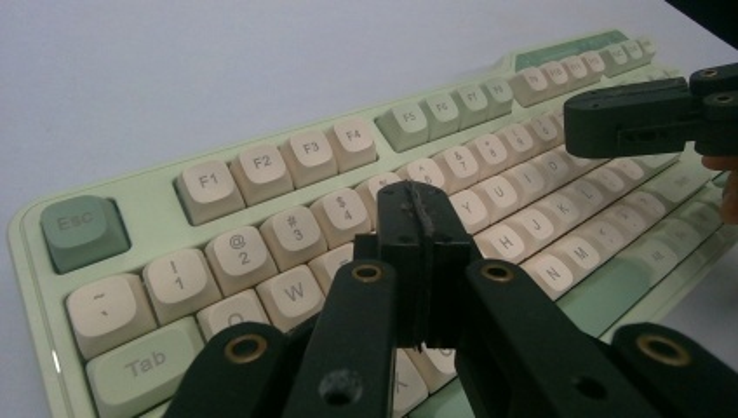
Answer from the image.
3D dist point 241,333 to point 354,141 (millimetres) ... 99
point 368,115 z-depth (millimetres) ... 167
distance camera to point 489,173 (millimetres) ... 166
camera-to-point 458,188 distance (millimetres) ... 159
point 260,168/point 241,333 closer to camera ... point 241,333
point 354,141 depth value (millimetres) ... 148
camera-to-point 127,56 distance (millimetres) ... 197
